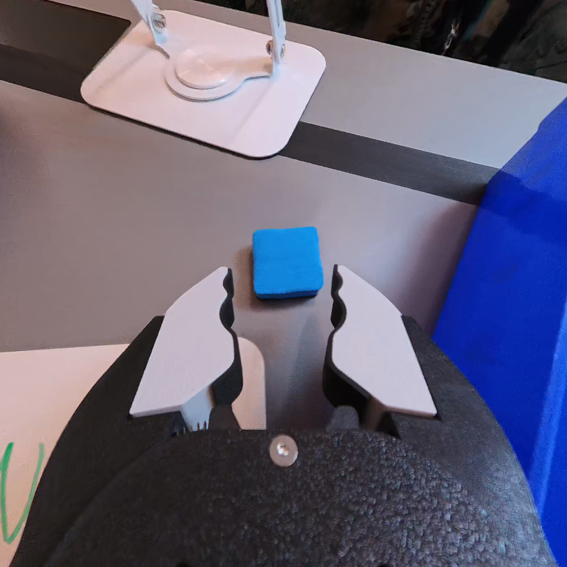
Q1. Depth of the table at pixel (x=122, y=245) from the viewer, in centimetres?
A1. ~19.7 cm

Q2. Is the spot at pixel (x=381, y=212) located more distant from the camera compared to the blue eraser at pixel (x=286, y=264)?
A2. Yes

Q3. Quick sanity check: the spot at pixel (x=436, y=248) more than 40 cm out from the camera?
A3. No

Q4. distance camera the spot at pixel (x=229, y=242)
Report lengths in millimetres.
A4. ~199 mm

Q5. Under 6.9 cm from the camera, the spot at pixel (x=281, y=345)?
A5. No

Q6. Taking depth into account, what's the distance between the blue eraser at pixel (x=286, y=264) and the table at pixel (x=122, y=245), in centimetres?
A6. ~13.9 cm

